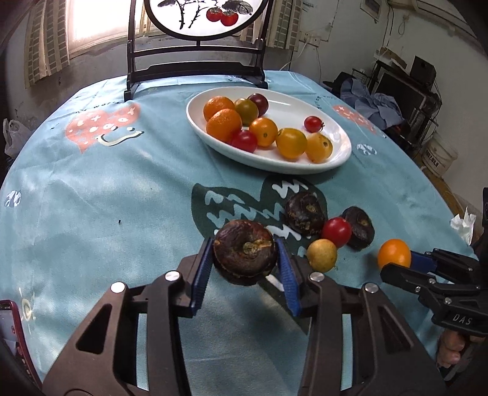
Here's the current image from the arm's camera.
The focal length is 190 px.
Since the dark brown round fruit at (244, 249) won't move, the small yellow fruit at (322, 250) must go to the left in the image to meet it.
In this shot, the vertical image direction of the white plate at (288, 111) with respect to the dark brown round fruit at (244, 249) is up.
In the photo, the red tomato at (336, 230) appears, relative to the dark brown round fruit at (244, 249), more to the right.
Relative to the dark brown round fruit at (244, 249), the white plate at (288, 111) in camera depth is farther.
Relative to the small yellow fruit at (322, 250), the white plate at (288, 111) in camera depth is farther.
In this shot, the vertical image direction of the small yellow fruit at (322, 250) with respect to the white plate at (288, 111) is down.
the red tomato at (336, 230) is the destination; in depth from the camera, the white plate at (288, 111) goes closer
